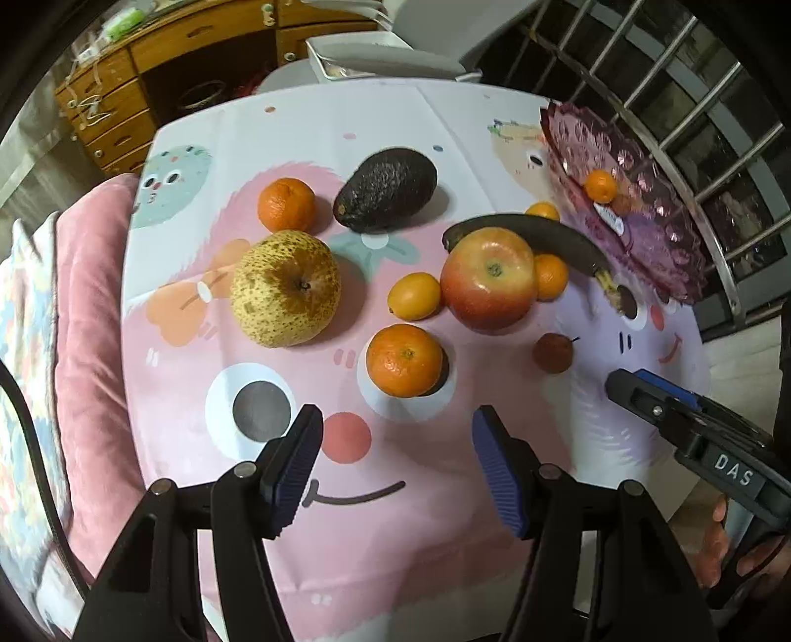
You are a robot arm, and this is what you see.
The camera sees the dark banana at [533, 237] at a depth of 21 centimeters.
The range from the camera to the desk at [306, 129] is 25 centimeters.
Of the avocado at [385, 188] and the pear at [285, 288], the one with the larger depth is the avocado.
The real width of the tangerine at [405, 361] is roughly 5 centimeters.
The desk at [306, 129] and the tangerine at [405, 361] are 26 centimeters apart.
